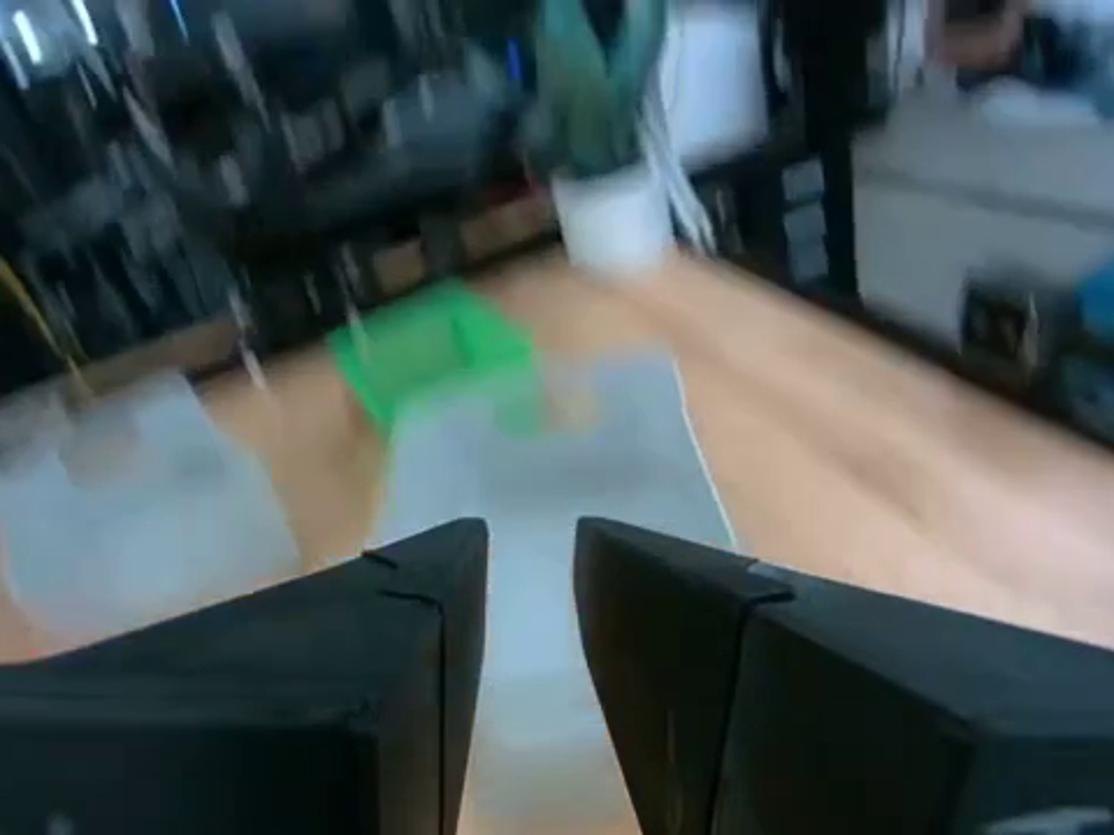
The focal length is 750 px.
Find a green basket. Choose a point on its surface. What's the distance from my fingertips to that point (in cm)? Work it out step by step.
Where the fingertips would meet: at (533, 556), depth ≈ 11.0 cm
Green basket: at (439, 339), depth ≈ 67.1 cm
Forward = object depth − fingertip depth = 67.1 − 11.0 = 56.1 cm
Right of the fingertips ≈ -3.1 cm
Down from the fingertips ≈ -9.5 cm
Distance = √(forward² + right² + down²) = √(56.1² + (-3.1)² + (-9.5)²) = 57.0 cm
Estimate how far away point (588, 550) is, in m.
0.10
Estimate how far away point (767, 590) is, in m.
0.07
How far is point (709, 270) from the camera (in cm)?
67.7
